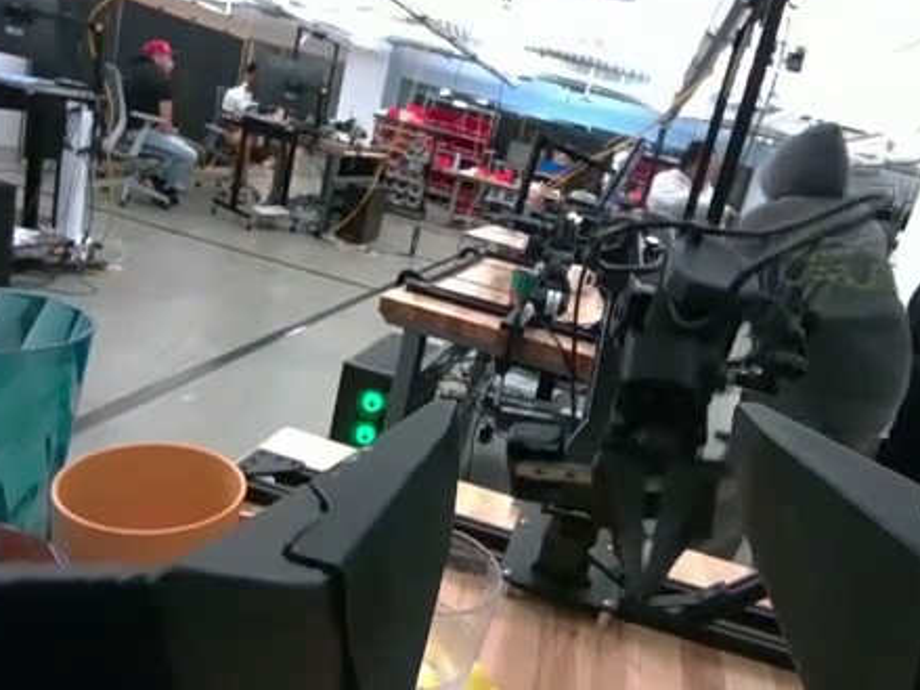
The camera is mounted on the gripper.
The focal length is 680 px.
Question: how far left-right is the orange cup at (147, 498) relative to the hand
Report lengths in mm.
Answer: Left by 210 mm.

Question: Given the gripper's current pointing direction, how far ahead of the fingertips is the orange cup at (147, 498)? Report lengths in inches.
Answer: 7.4 in.

